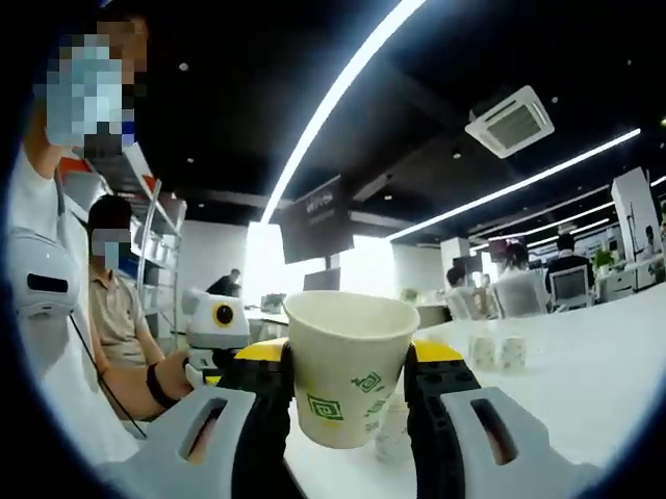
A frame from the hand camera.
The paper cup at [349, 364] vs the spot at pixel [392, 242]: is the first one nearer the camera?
yes

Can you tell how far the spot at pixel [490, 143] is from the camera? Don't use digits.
two hundred eight centimetres

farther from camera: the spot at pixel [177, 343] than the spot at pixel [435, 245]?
no

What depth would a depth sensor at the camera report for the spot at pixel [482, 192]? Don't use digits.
four hundred one centimetres

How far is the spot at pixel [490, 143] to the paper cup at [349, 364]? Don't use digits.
two hundred ninety-six centimetres

